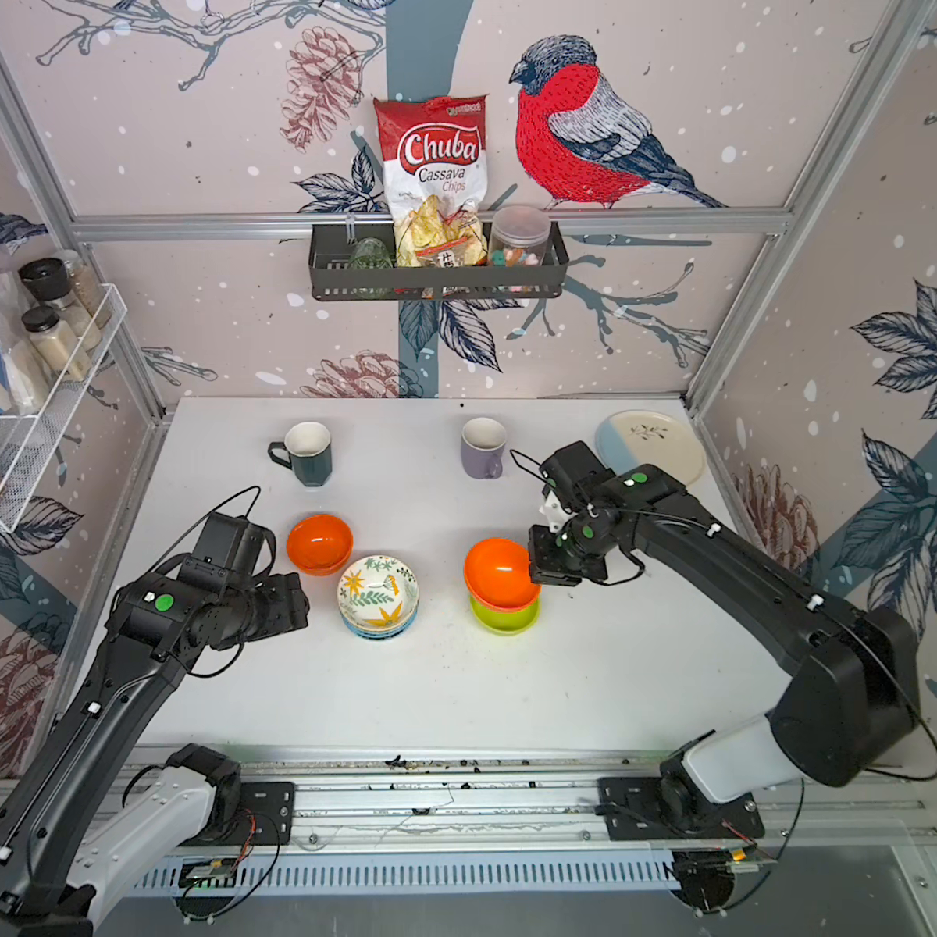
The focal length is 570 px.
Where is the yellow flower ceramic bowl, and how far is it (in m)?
(372, 591), 0.898 m
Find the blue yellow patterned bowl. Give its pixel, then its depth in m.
(396, 632), 0.841 m
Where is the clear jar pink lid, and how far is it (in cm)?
(521, 234), 82.9 cm
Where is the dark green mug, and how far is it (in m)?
(307, 447), 1.069 m
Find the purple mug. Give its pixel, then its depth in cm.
(482, 439), 108.0 cm
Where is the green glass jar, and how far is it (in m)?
(368, 254), 0.946 m
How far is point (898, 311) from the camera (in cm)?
76.6
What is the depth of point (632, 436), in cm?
117.1
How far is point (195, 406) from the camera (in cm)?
125.1
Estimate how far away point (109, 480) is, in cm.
115.8
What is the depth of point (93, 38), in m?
0.769
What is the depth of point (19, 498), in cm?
69.3
